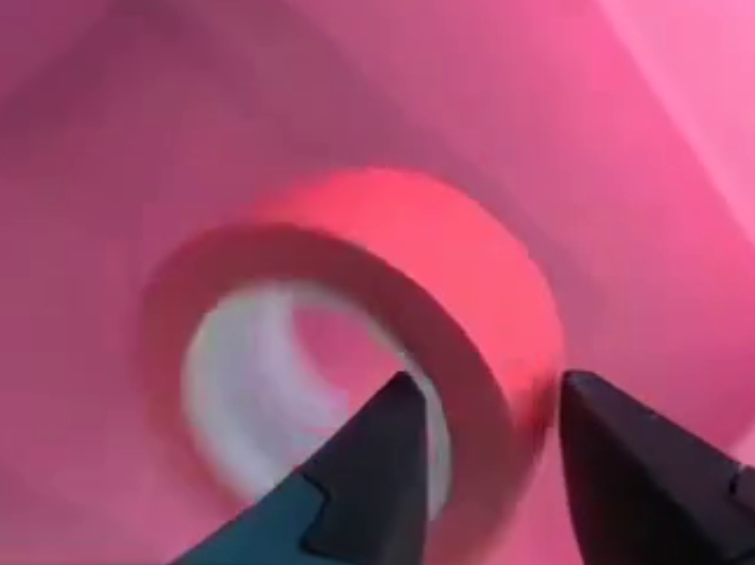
If the photo were flipped vertically, which side would the pink bin at pixel (45, 54) be on, right or left?
Options: right | left
Answer:
left
Moving the pink bin at pixel (45, 54) away from the photo's centre by pulling: which side is the puller on, right or left?
Options: right | left
Answer:
left
